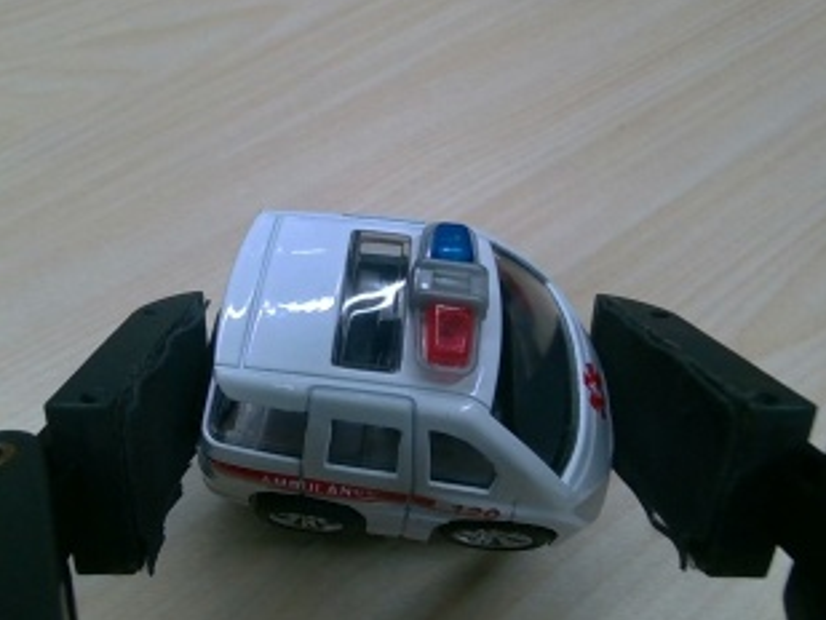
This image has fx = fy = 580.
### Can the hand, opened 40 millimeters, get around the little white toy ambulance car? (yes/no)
no

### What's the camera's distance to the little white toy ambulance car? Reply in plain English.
From the viewpoint of this photo, the little white toy ambulance car is 72 millimeters away.

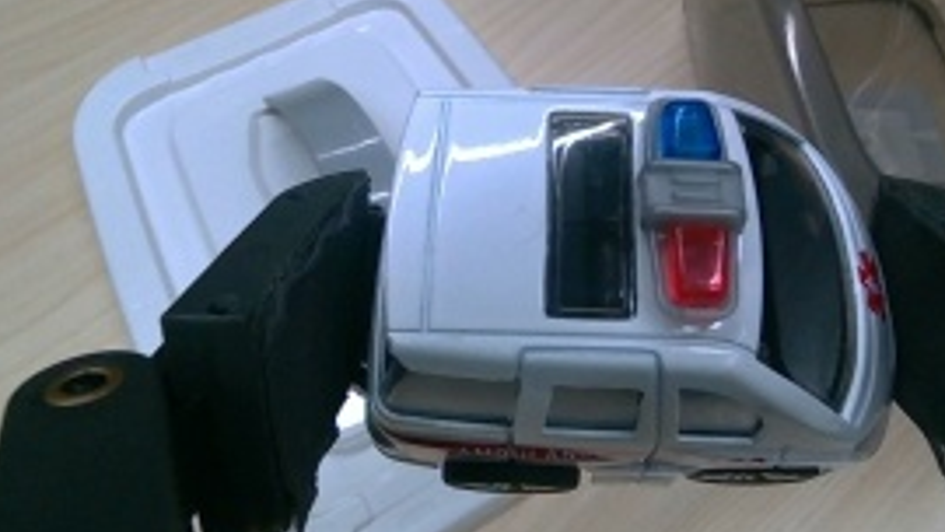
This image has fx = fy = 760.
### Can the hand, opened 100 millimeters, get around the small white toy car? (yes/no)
yes

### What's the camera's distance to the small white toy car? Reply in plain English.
From the viewpoint of this photo, the small white toy car is 76 millimeters away.

